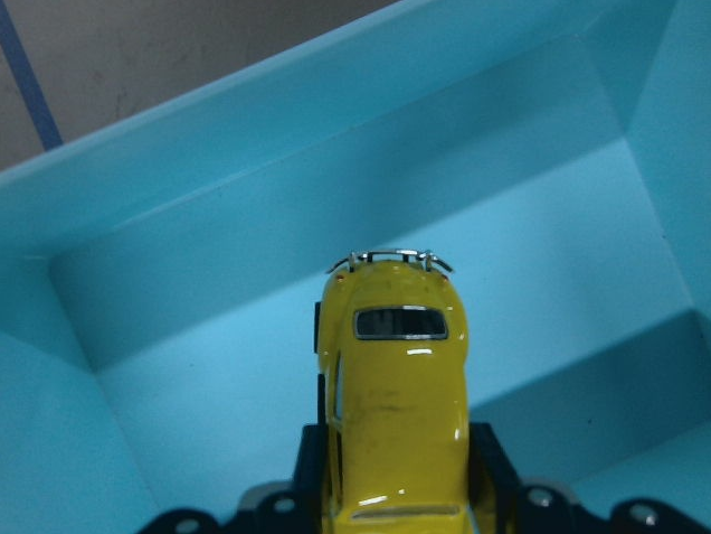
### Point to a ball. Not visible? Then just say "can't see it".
can't see it

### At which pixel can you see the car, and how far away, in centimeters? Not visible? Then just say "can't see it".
(x=394, y=400), 14 cm

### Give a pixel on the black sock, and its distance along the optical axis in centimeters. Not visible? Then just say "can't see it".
can't see it

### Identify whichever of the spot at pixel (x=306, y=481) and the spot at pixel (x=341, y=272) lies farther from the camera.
spot at pixel (x=341, y=272)

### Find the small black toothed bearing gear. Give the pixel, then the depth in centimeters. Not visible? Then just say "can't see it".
can't see it

